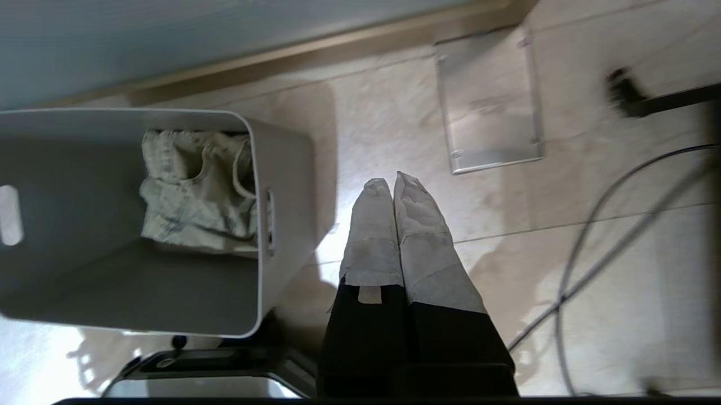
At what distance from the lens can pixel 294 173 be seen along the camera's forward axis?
0.545 meters

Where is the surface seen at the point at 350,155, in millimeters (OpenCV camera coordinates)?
(-19, -91, 680)

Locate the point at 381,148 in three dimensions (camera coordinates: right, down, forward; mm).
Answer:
(37, -102, 669)

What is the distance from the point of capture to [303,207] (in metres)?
0.602

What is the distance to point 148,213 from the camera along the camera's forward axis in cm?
67.8

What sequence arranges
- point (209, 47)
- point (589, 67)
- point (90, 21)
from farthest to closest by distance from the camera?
point (589, 67) > point (209, 47) > point (90, 21)

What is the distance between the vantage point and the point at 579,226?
0.640 meters

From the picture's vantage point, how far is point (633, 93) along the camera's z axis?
1.754ft

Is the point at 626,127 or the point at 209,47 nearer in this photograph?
the point at 209,47

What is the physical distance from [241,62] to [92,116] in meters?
0.217

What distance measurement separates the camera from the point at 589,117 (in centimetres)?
60.9

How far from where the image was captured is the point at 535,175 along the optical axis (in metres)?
0.637

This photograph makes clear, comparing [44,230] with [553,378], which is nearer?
[44,230]

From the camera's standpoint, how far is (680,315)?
63.7 cm

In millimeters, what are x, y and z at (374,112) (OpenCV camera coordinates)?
(25, -167, 660)

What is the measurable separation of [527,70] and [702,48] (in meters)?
0.258

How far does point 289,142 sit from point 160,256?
1.233 ft

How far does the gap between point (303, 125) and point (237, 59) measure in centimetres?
17.0

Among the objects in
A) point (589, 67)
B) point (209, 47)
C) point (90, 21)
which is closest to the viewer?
point (90, 21)

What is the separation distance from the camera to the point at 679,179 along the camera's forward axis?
60.8 cm

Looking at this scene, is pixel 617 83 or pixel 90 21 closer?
pixel 90 21

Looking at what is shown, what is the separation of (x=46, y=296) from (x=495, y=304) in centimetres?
71.4

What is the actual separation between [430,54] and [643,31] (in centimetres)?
33.5
